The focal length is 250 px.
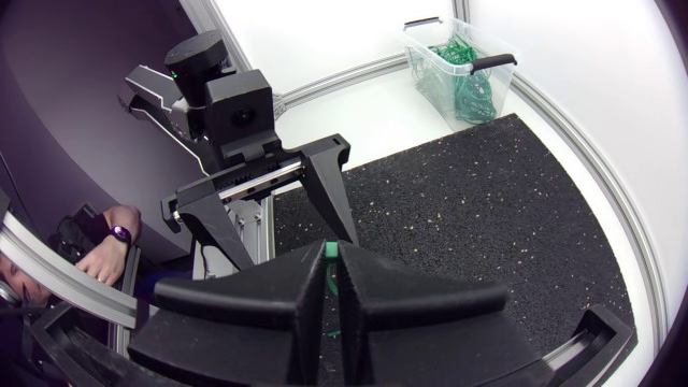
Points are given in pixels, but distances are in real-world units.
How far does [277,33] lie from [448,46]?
466mm

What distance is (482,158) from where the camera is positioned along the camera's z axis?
15.99 inches

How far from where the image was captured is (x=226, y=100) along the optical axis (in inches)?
5.43

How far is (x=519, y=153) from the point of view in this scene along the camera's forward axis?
38.1 cm

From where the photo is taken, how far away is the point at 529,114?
44.1cm

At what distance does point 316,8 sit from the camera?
1.825 feet

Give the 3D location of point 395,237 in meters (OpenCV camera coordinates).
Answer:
(0.098, 0.089, 0.376)

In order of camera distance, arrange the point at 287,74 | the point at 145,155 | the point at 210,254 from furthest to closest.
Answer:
the point at 145,155 > the point at 287,74 > the point at 210,254

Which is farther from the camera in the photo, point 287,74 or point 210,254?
point 287,74

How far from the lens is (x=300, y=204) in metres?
0.476

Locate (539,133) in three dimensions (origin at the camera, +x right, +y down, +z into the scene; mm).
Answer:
(465, -108, 402)

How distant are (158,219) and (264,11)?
1.369m

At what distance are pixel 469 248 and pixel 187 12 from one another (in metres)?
0.814

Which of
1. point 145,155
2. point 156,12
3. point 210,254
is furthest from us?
point 156,12

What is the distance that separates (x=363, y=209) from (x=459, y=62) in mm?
404

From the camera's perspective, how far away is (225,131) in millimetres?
159

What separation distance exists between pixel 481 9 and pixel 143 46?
2296 mm

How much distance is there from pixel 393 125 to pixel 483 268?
0.372 metres

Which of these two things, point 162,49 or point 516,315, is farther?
point 162,49

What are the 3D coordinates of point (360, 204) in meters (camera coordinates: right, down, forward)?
(0.048, 0.042, 0.434)

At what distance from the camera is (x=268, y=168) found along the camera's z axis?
0.181 metres

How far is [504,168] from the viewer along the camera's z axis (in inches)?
14.83

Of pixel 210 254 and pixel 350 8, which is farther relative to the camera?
pixel 350 8
